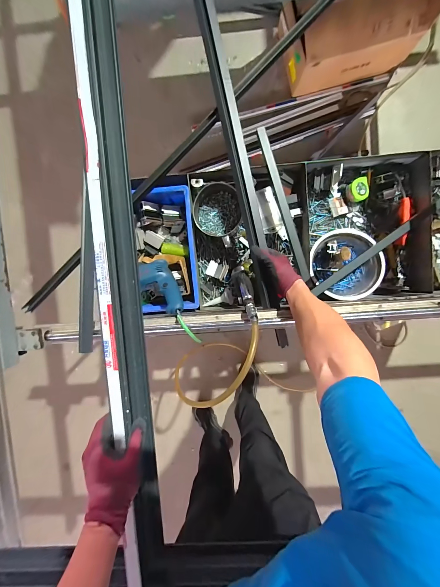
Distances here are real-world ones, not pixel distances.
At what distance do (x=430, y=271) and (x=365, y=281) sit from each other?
175 mm

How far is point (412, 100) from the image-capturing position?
1.207 m

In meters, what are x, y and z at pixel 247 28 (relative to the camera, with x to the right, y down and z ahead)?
(0.136, -1.319, 1.216)

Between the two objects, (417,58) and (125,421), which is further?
(417,58)

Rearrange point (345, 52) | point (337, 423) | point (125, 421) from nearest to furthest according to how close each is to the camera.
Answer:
point (337, 423)
point (125, 421)
point (345, 52)

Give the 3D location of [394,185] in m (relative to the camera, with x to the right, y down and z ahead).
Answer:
(0.543, -0.336, 0.760)

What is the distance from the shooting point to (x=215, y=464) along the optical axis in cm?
100.0

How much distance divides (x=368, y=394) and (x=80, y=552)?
0.446 metres

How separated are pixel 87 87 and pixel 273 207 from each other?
1.752 ft

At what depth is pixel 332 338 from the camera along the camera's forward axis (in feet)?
1.335

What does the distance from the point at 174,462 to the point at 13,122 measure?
77.82 inches

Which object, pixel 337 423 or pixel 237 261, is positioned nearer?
pixel 337 423

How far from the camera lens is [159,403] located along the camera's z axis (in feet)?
4.309

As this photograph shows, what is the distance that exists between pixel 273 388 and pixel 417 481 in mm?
1130

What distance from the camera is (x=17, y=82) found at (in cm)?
136.0

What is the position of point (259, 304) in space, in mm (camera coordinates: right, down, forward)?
(106, 28, 659)

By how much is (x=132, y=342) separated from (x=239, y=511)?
0.511 metres

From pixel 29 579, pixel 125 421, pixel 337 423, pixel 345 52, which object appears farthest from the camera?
pixel 345 52

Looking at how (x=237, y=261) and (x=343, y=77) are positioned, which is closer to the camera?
(x=237, y=261)

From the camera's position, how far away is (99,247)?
15.03 inches

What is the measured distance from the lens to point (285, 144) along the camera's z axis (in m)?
1.231

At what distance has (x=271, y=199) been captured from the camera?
756 mm

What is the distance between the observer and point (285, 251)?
0.774 meters
